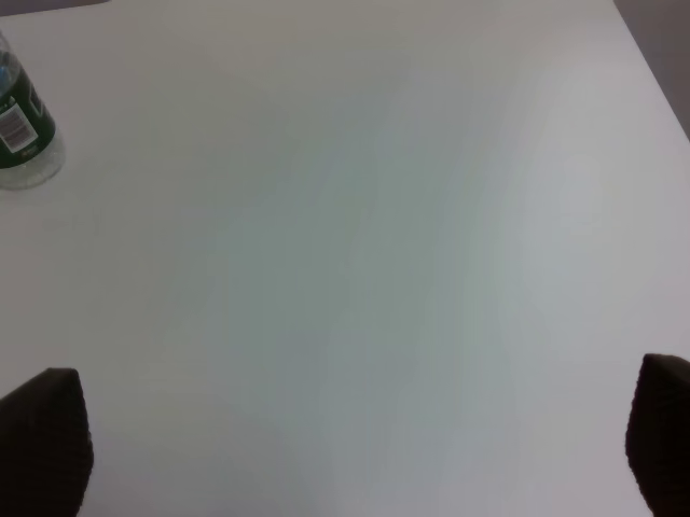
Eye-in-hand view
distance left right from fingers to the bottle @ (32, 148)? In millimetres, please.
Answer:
Left: 221 millimetres.
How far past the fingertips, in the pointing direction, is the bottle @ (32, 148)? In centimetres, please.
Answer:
35.9 centimetres.
